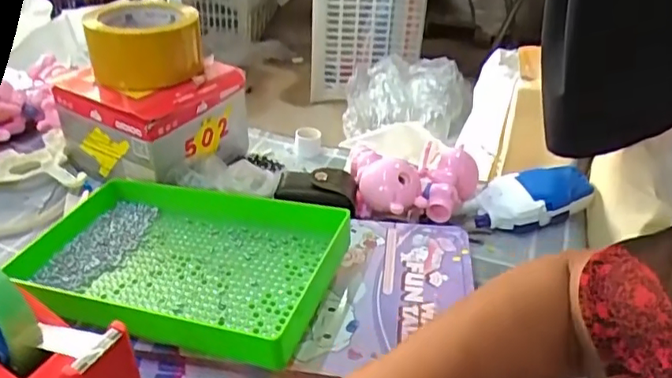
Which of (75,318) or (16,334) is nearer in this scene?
(16,334)

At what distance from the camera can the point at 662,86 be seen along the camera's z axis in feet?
1.757

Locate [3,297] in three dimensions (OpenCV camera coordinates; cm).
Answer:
(-19.5, 6.4, 33.9)

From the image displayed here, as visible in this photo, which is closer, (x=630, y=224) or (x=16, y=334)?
(x=16, y=334)

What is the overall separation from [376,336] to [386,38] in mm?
2368

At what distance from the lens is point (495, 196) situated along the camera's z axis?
581 millimetres

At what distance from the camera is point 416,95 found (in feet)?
7.816

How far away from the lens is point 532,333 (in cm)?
33.8

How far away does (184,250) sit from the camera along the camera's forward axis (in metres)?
0.501

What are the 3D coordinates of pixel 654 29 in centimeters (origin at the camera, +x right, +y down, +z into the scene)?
(25.8, -12.9, 47.1)

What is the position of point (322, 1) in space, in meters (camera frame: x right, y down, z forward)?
(-0.062, -0.849, 2.626)

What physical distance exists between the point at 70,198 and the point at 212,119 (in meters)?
0.164

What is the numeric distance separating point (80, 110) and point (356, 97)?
1.986 meters

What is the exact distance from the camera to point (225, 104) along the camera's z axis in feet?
2.095

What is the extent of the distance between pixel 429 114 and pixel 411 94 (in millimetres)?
118

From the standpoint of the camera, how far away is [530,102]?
0.666 metres

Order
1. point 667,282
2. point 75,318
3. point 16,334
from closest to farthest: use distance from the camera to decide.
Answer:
1. point 667,282
2. point 16,334
3. point 75,318

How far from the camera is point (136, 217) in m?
0.544

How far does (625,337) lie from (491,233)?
0.935 ft

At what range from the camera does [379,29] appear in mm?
2704

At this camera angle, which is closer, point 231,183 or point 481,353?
point 481,353

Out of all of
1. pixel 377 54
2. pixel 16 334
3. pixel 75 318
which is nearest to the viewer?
pixel 16 334

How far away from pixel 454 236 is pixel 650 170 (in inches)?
7.08
